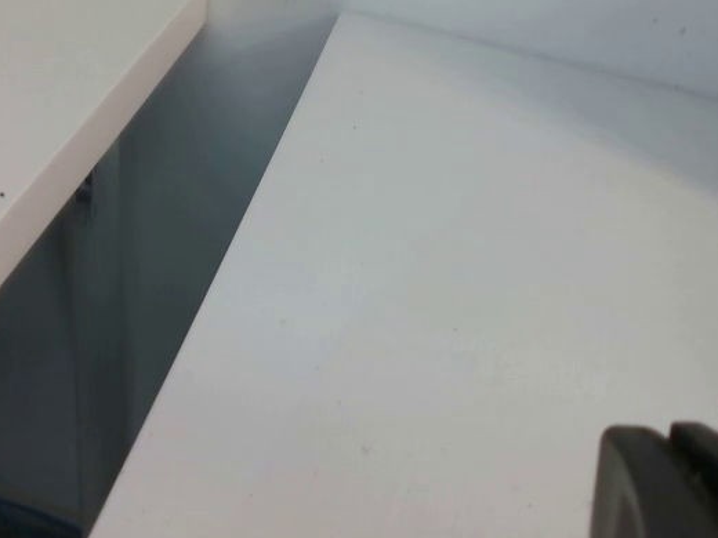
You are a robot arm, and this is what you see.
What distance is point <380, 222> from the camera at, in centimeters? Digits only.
39.7
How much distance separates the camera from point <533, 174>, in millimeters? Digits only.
461
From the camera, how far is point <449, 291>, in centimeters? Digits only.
36.9
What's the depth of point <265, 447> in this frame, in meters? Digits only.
0.283
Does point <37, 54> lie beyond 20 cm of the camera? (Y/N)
Y
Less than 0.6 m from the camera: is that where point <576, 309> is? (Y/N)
Y
